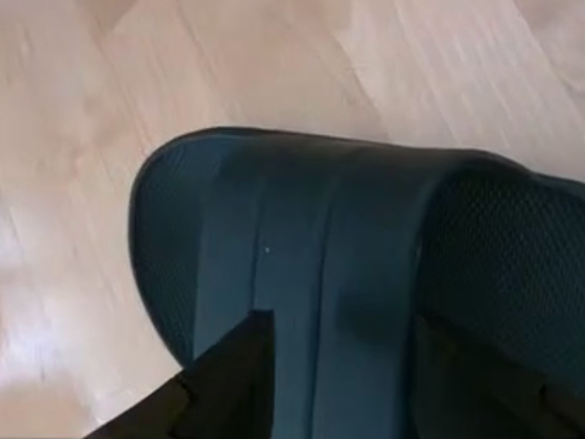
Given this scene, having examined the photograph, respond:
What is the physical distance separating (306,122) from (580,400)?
5.11 inches

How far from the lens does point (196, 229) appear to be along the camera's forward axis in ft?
0.566

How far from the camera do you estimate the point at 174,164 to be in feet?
0.584

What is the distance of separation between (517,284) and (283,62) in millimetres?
103

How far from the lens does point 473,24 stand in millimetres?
155

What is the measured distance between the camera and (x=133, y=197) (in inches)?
7.42

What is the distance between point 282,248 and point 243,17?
0.104 meters

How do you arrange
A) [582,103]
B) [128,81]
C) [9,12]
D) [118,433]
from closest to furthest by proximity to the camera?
1. [118,433]
2. [582,103]
3. [128,81]
4. [9,12]

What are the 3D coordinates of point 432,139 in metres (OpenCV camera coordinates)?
(0.040, -0.023, 0.161)

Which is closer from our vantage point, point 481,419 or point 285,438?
point 481,419

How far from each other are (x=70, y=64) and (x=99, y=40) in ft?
0.067

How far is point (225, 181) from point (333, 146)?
0.096 ft

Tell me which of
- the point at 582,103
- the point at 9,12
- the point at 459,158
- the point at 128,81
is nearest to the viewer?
the point at 459,158

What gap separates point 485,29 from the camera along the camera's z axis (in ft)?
0.504

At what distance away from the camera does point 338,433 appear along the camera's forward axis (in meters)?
0.117

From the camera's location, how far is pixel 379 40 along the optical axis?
16.9 centimetres

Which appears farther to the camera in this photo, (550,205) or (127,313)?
(127,313)

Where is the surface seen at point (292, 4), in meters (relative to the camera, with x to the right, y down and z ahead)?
(0.000, -0.071, 0.185)

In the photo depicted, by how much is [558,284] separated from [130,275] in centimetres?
16.0

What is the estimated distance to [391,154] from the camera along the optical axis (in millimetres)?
125

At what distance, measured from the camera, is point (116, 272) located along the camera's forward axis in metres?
0.228

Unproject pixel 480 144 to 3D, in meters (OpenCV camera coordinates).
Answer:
(0.051, -0.020, 0.154)

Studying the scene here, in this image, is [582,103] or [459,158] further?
[582,103]
